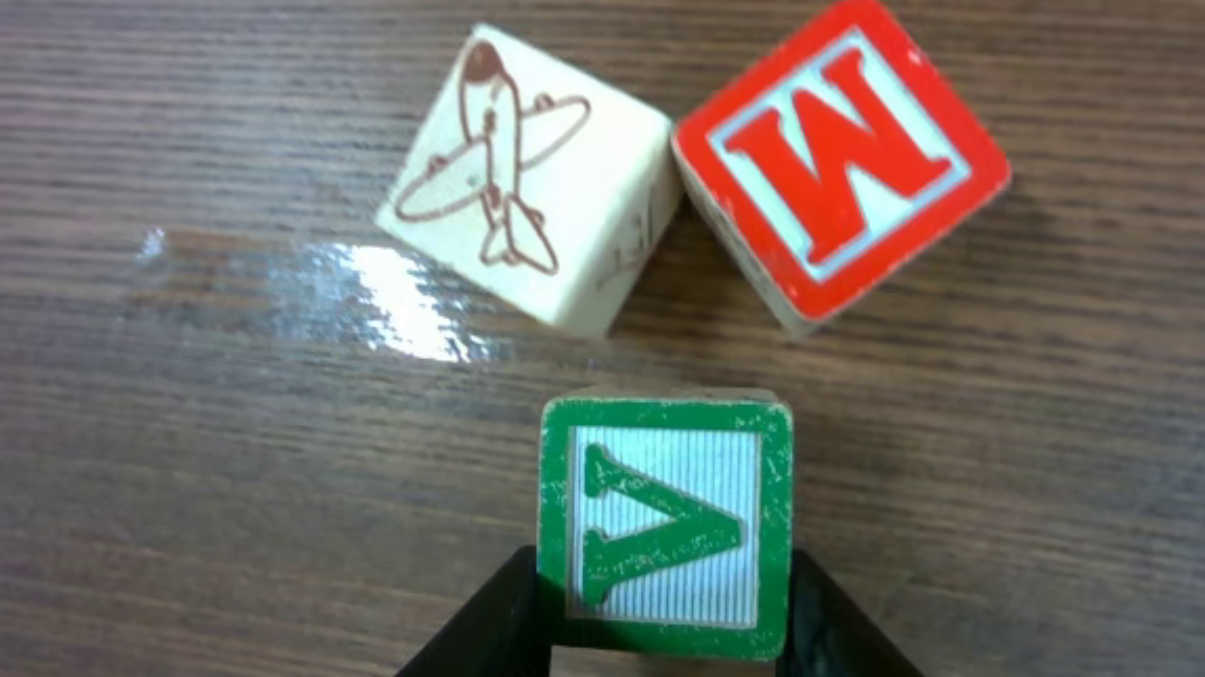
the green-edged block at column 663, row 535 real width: 3.0 centimeters
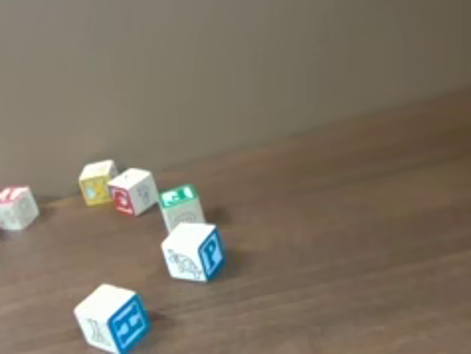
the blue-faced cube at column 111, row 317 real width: 4.4 centimeters
